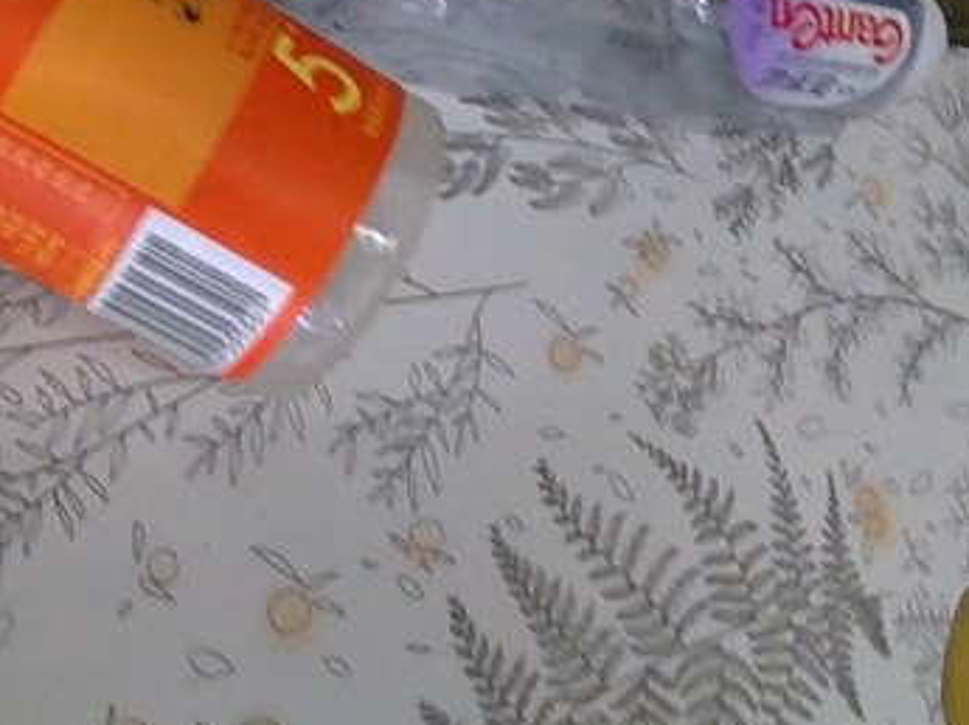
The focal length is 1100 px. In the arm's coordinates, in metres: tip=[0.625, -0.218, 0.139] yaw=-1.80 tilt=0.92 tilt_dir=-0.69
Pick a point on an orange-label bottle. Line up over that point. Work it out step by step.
Orange-label bottle: at (108, 125)
Going straight down, the gripper lands at: (58, 652)
Gap right in the image ≈ -0.014 m, after correcting for the viewing angle (in raw pixels, the point is right of the landing spot)
Gap up in the image ≈ 0.069 m
Image right, in the arm's axes = (cos(yaw), sin(yaw)) = (cos(-1.80), sin(-1.80)) = (-0.227, -0.974)
Image up, in the arm's axes = (-sin(yaw), cos(yaw)) = (0.974, -0.227)
Move = gap right · image right + gap up · image up = -0.014 · (-0.227, -0.974) + 0.069 · (0.974, -0.227) = (0.070, -0.002) m
New position = tip + move = (0.625, -0.218) + (0.070, -0.002) = (0.695, -0.220) m
Distance to move = √(0.070² + (-0.002)²) = 0.070 m
Lined up before moving (within 0.02 m)? 0.070 ≥ 0.02, so no
